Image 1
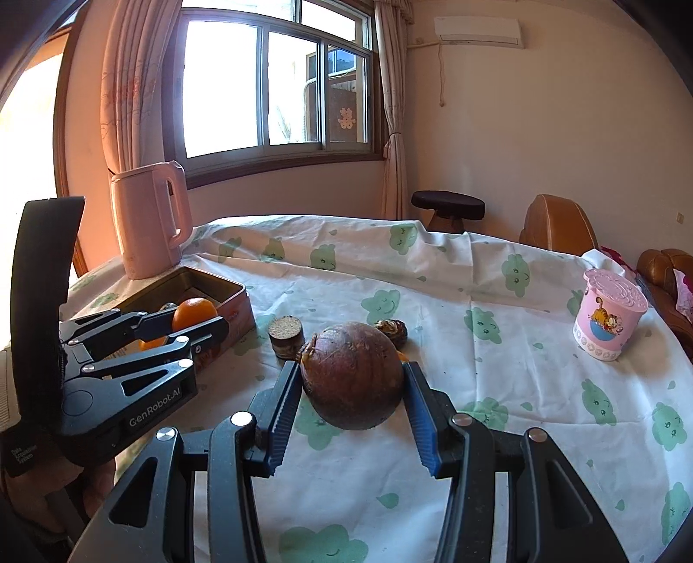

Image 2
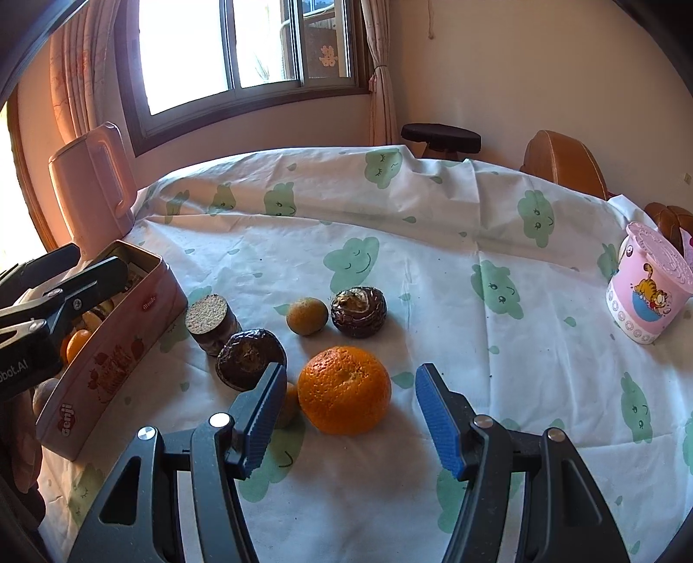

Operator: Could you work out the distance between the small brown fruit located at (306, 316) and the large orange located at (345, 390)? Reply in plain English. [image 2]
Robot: Straight-line distance, the small brown fruit located at (306, 316) to the large orange located at (345, 390): 2.6 in.
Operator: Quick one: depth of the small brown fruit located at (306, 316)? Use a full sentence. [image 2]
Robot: The distance from the camera to the small brown fruit located at (306, 316) is 6.5 in.
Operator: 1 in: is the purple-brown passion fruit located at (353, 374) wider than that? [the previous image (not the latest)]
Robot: Yes.
